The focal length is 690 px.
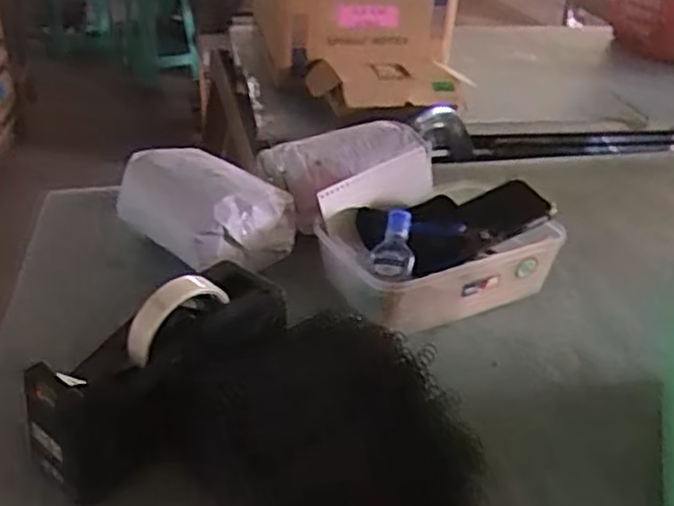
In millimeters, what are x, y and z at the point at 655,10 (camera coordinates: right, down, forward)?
(1063, -809, 2305)

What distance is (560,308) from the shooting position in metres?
0.748

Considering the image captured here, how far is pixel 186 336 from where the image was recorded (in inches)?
20.82

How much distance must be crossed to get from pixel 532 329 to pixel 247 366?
0.335 meters

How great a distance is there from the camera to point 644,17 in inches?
93.87

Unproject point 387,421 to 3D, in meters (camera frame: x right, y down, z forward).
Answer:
(0.037, 0.122, 0.498)

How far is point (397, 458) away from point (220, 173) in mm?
425

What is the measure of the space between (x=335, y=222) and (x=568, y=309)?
27.3 cm

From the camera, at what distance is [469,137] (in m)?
1.697

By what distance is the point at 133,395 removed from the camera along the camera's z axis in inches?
19.47

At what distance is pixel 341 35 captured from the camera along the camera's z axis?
175.0 centimetres

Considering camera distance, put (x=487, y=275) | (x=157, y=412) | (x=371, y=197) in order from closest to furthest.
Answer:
(x=157, y=412) < (x=487, y=275) < (x=371, y=197)

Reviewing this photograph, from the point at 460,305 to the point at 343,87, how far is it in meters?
1.002

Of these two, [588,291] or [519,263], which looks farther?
[588,291]

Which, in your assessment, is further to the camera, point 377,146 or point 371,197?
point 377,146

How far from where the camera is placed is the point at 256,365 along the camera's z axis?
51.2 centimetres

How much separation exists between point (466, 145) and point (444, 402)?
1.293 meters

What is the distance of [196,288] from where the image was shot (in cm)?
52.3

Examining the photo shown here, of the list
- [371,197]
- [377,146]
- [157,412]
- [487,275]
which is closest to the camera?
[157,412]

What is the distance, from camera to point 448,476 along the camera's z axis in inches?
19.03

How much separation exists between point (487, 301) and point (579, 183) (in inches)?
14.59

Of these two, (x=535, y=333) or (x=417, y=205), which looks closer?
(x=535, y=333)

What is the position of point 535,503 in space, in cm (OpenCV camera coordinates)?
(13.8, 17.5, 48.0)
